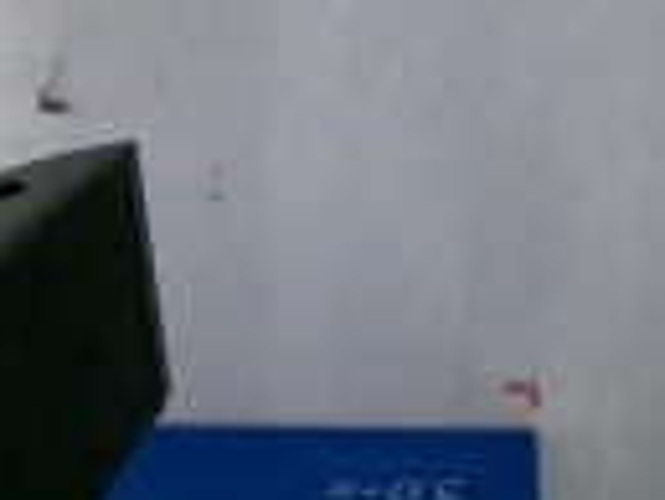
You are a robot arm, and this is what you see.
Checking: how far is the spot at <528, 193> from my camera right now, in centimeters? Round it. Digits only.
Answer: 27
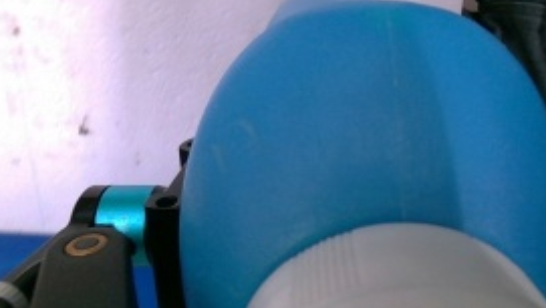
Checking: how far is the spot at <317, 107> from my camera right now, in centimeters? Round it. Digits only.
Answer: 8
